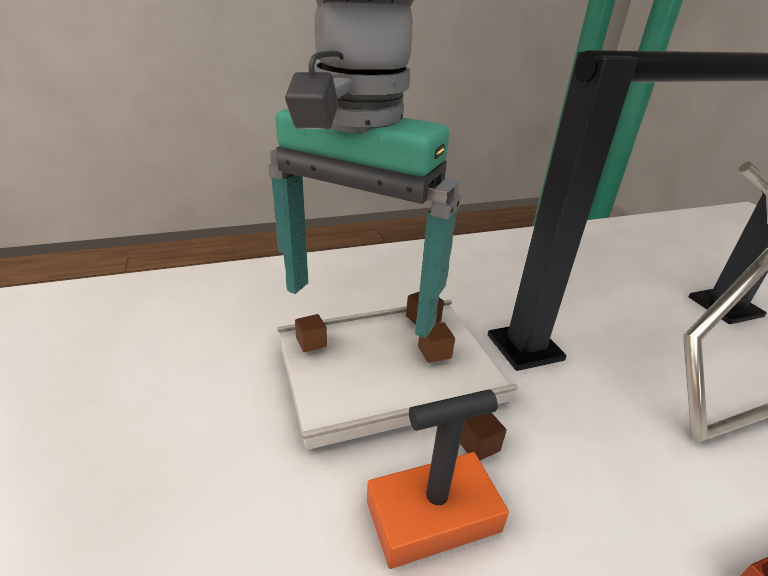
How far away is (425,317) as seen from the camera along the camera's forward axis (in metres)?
0.41

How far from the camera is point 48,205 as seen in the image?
7.041 ft

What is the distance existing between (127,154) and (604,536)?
92.36 inches

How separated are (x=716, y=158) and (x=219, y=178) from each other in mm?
2300

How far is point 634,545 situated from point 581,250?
0.53 metres

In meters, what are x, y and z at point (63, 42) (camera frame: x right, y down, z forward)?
(-1.255, -0.961, 1.853)

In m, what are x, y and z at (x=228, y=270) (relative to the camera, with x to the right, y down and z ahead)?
(-0.231, -0.026, 0.702)

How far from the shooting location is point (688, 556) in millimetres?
380

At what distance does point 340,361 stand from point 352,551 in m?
0.19

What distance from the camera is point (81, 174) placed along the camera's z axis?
2.12 metres

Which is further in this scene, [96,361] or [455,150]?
[455,150]

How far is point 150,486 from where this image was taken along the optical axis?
40.7 cm

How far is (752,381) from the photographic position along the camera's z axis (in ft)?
1.83

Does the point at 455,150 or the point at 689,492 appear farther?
the point at 455,150

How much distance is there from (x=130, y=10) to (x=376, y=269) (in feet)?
6.06

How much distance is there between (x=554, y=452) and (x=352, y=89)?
14.75 inches

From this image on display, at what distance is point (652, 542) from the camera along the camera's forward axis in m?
0.39

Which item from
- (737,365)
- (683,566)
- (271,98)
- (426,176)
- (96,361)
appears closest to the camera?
(426,176)

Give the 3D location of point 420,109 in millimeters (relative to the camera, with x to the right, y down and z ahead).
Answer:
(190, -931, 2467)

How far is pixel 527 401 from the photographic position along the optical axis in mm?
513

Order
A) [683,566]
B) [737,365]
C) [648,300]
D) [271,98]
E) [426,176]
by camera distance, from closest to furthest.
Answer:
1. [426,176]
2. [683,566]
3. [737,365]
4. [648,300]
5. [271,98]

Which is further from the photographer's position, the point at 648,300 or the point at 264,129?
the point at 264,129

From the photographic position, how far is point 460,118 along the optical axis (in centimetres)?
256.7
